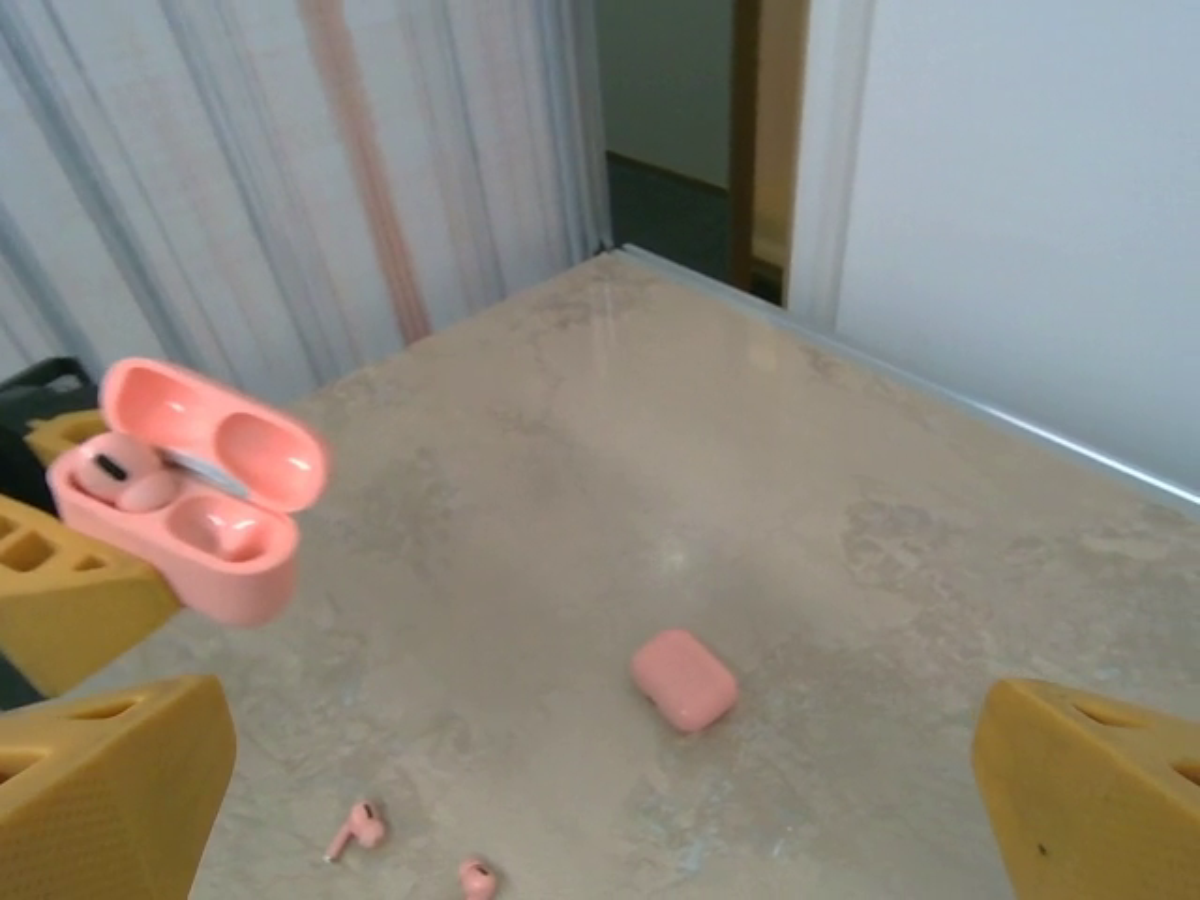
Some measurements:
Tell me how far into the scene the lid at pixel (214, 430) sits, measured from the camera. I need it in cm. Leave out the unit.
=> 17.3
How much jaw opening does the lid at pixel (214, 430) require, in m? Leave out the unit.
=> 0.022
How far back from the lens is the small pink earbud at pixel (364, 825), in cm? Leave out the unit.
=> 38.0
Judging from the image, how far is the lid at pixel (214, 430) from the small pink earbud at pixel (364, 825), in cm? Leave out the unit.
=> 29.0
